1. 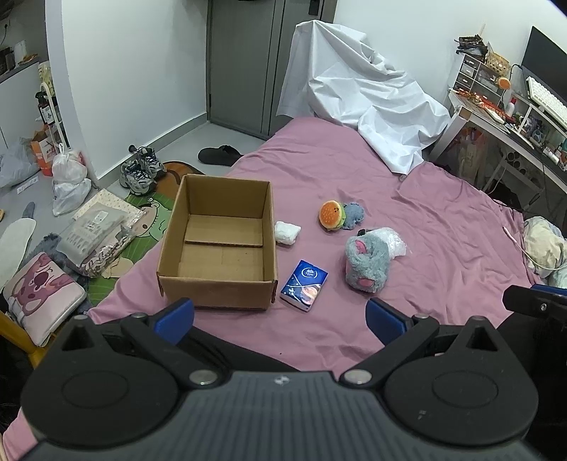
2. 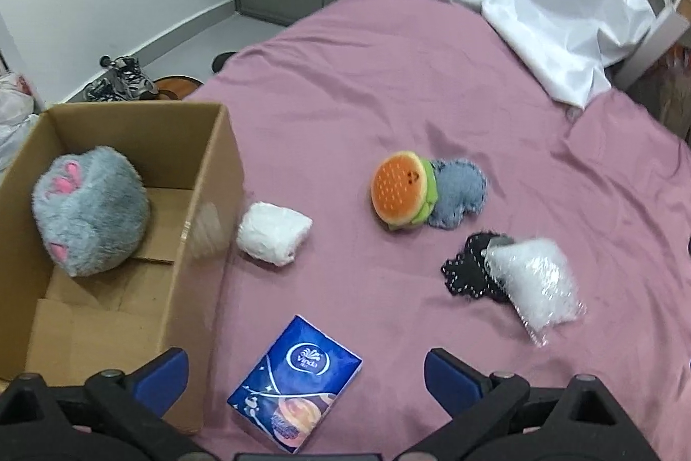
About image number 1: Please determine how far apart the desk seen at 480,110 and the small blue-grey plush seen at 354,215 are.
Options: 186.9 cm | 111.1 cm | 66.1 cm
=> 66.1 cm
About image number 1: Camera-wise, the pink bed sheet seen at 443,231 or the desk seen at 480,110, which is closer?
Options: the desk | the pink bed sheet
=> the pink bed sheet
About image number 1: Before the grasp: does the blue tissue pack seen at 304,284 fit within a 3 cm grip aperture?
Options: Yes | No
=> No
